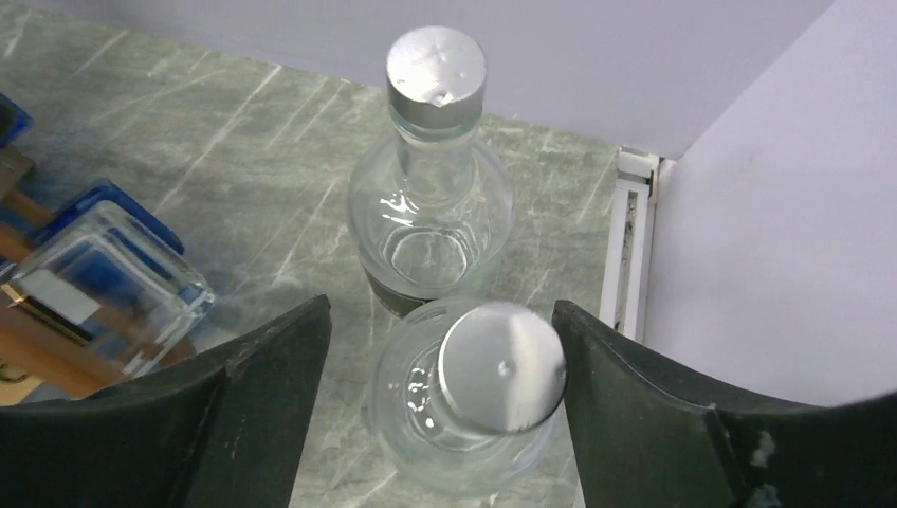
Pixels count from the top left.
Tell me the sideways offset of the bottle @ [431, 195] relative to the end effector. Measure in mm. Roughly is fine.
6 millimeters left
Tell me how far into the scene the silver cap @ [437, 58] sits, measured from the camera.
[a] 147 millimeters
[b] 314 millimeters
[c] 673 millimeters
[a] 147 millimeters
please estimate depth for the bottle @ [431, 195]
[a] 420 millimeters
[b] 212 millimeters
[b] 212 millimeters
